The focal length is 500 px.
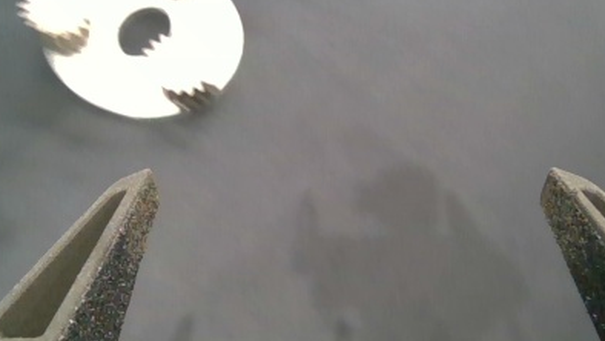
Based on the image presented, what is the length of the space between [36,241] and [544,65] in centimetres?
41.7

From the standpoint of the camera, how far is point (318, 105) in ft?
1.273

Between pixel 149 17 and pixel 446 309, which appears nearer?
pixel 446 309

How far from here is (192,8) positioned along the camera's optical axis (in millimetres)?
394

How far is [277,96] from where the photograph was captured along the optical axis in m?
0.386

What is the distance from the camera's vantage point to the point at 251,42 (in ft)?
1.313

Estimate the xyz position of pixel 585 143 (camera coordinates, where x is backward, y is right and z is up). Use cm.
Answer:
(-40.5, 23.0, 2.1)

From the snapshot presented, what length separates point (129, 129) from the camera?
1.194ft

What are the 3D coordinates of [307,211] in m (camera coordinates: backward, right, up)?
(-0.358, 0.004, -0.030)

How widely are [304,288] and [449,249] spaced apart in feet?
0.361

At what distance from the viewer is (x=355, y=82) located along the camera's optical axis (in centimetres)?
39.9

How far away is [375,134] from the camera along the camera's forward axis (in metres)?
0.385

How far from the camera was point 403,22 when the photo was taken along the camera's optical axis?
0.423 meters

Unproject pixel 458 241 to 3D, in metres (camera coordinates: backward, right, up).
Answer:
(-0.364, 0.115, -0.053)

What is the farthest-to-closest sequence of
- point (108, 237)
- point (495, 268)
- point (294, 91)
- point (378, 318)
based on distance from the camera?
point (294, 91) > point (495, 268) > point (378, 318) > point (108, 237)

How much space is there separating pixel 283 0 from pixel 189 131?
13.7 cm

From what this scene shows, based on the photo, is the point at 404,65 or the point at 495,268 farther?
the point at 404,65

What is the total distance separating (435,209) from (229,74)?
18.6 cm

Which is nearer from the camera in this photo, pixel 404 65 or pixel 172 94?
pixel 172 94

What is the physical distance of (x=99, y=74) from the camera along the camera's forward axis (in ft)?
1.209

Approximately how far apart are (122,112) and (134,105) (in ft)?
0.034

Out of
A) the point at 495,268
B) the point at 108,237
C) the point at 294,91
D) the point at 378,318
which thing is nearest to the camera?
the point at 108,237

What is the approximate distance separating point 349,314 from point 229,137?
153 millimetres
